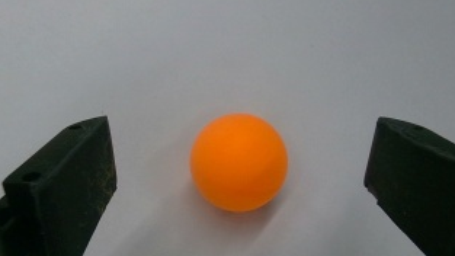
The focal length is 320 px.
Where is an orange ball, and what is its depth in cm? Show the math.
Pixel: (239, 152)
Endpoints: (239, 114), (239, 211)
Size in pixels = 211 - 114 = 97 px
True size ≈ 3.7 cm
Depth = focal length · true size / size in pixels = 320 · 3.7 / 97 = 12.2 cm
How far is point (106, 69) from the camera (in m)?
0.172
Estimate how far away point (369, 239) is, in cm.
14.0
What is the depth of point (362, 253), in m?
0.136
